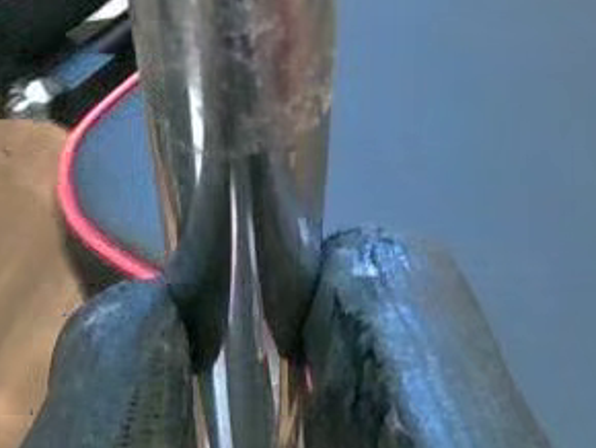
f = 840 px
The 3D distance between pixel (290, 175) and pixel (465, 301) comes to two centimetres.
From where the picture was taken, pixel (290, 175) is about eight centimetres away.
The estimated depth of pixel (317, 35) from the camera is seven centimetres.
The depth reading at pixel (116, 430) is seven centimetres.
